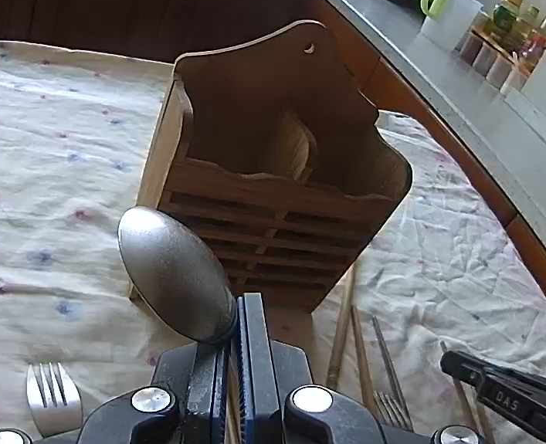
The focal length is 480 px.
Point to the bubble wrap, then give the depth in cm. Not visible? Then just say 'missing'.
missing
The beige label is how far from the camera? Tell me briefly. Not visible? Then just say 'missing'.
missing
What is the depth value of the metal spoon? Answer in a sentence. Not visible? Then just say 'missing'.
The metal spoon has a depth from the camera of 9.7 cm.
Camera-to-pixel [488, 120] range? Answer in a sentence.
From the look of it, pixel [488, 120] is 78.7 cm from the camera.
